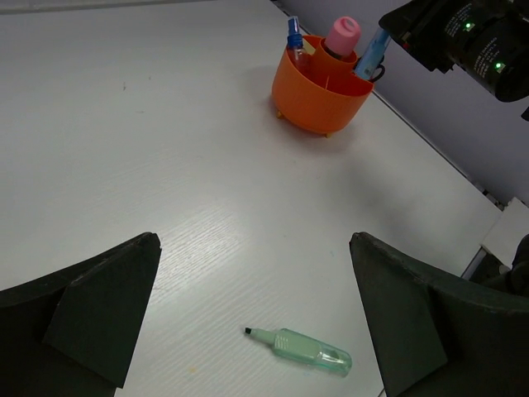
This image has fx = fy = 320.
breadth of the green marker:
2.6 centimetres.
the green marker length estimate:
12.2 centimetres.
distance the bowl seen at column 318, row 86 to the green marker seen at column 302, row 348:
33.2 centimetres.
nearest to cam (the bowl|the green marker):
The green marker.
